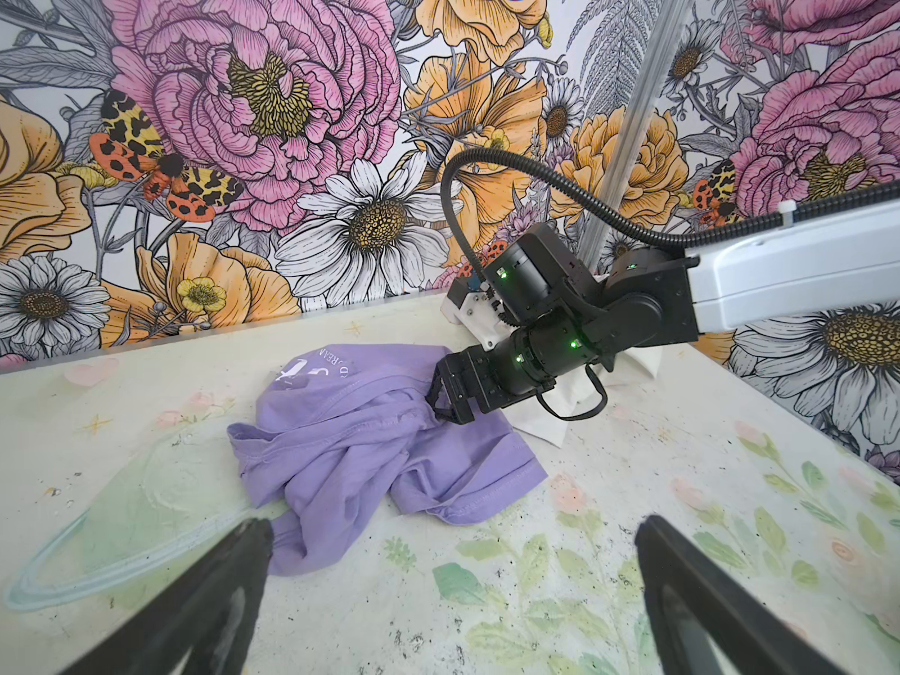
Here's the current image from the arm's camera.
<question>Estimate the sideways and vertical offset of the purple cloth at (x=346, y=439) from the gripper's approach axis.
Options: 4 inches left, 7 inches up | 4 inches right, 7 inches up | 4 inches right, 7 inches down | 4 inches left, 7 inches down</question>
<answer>4 inches left, 7 inches down</answer>
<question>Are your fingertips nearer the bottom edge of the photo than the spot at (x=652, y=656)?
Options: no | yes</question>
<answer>no</answer>
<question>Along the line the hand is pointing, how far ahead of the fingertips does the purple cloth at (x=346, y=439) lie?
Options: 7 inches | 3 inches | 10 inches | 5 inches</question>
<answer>10 inches</answer>
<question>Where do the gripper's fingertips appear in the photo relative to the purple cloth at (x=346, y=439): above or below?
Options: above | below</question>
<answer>below</answer>
